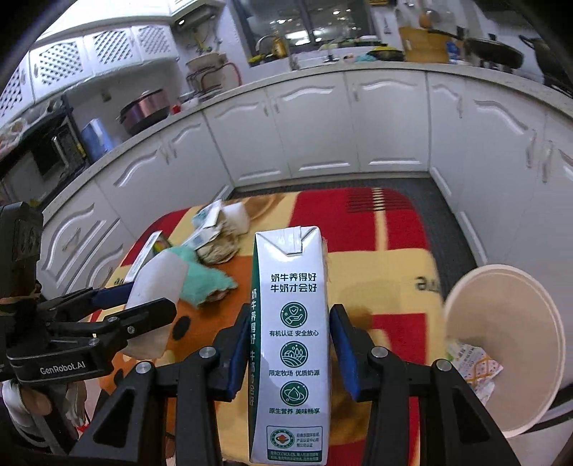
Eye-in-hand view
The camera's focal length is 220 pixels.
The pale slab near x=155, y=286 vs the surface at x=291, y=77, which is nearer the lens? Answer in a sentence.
Of the pale slab near x=155, y=286 and the surface at x=291, y=77, the camera is closer to the pale slab near x=155, y=286.

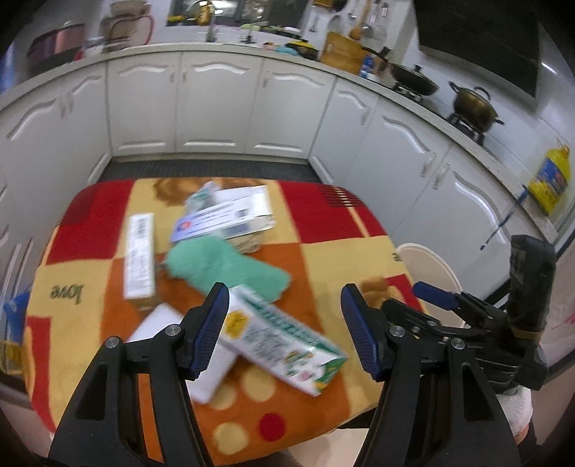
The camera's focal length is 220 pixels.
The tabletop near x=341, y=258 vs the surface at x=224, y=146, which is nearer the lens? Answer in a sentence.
Of the tabletop near x=341, y=258 and the surface at x=224, y=146, the camera is closer to the tabletop near x=341, y=258.

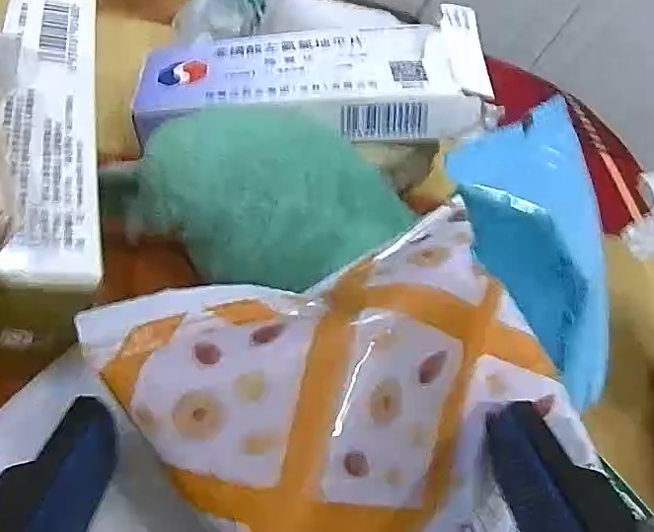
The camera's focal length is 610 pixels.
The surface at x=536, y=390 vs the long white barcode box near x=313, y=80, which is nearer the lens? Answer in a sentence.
Of the surface at x=536, y=390 and the long white barcode box near x=313, y=80, the camera is closer to the surface at x=536, y=390.

